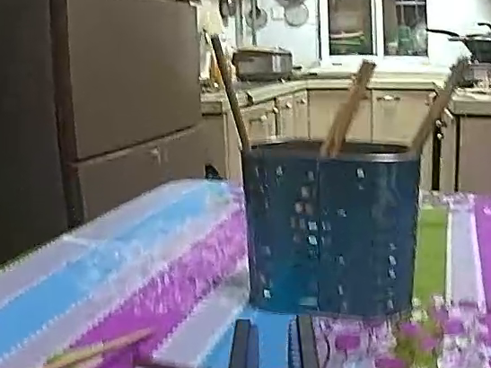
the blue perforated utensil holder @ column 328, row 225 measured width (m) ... 0.140
